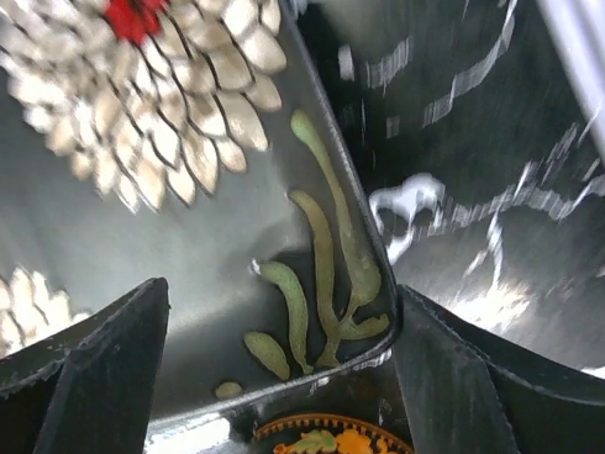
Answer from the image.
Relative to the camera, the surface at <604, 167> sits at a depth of 171mm.
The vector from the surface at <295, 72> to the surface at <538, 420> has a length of 129mm.
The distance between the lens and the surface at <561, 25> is 160mm.
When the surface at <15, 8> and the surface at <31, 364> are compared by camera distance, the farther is the surface at <15, 8>.
